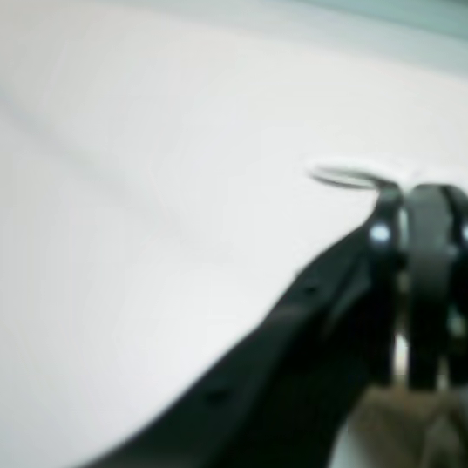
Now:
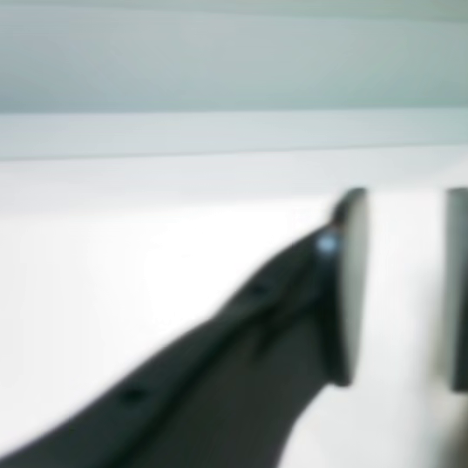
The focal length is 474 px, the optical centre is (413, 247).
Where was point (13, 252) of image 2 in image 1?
[262, 57]
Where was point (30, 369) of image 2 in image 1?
[287, 146]
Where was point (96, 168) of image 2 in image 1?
[320, 10]
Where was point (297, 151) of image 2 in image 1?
out of view
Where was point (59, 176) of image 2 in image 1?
[291, 9]
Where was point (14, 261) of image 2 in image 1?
[264, 64]
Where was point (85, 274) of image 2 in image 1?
[322, 89]
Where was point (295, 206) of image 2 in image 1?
out of view
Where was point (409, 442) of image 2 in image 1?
out of view
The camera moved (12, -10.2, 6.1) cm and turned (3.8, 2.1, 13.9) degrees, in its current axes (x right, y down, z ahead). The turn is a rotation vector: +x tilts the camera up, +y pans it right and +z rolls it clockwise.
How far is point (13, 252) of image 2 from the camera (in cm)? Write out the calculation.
Same point in image 1: (262, 57)
Lens distortion: small
Without the rotation = (262, 57) rotated by (-3.8, -2.1, -13.9) degrees = (209, 133)
Parallax in x = 209 - 13 = 196 px
Pixels from centre = 209 - 413 = -204 px
Depth = (focal length * move right - pixels from centre * move ahead) / parallax = (474 * 12 - (-204) * 6.1) / 196 = (5688 - (-1244.4)) / 196 = 6932.4 / 196 = 35.4 cm
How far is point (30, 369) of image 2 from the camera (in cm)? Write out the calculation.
Same point in image 1: (287, 146)
Lens distortion: small
Without the rotation = (287, 146) rotated by (-3.8, -2.1, -13.9) degrees = (253, 212)
Parallax in x = 253 - 30 = 223 px
Pixels from centre = 253 - 413 = -160 px
Depth = (focal length * move right - pixels from centre * move ahead) / parallax = (474 * 12 - (-160) * 6.1) / 223 = (5688 - (-976)) / 223 = 6664 / 223 = 29.9 cm
